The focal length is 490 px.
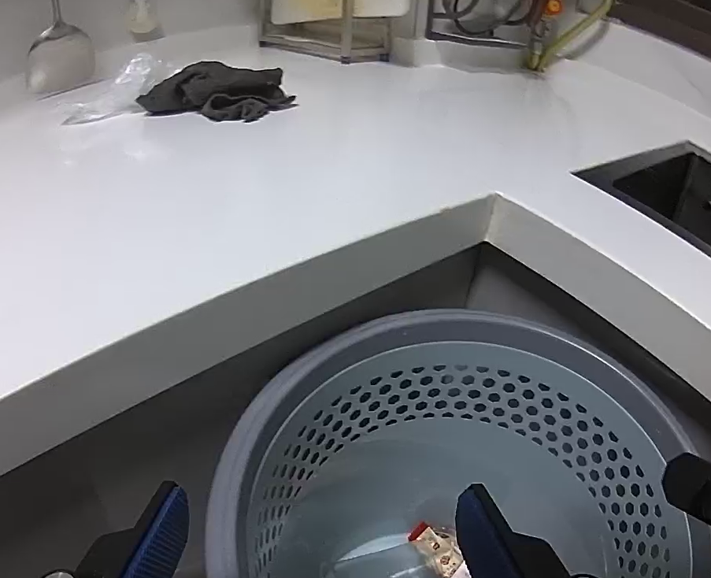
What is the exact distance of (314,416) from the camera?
0.27 metres

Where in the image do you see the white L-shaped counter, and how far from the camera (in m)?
(166,234), 0.224 m

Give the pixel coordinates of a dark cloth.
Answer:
[217,92]

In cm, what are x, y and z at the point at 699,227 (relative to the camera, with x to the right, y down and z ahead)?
(48.8, -10.9, 55.8)

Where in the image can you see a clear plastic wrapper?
(111, 92)

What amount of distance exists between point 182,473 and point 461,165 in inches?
10.46

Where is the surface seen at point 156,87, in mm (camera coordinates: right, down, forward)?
(-168, -184, 373)

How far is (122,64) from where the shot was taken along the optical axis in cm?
59.8

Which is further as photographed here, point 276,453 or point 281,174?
point 281,174

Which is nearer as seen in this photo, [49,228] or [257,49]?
[49,228]

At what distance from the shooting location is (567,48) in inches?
28.94

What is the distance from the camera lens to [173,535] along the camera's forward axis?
94 mm

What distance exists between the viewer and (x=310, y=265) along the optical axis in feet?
0.71

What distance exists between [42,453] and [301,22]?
2.212 feet

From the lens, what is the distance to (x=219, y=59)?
2.065ft

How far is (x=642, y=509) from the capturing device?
0.24 m

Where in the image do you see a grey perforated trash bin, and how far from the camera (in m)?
(662,525), 0.219 m

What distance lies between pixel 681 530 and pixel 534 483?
0.14m

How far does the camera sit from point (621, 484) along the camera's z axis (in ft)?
0.86

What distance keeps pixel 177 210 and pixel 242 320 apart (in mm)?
84

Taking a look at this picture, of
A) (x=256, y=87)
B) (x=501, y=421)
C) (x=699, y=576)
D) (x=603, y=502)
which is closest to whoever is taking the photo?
(x=699, y=576)
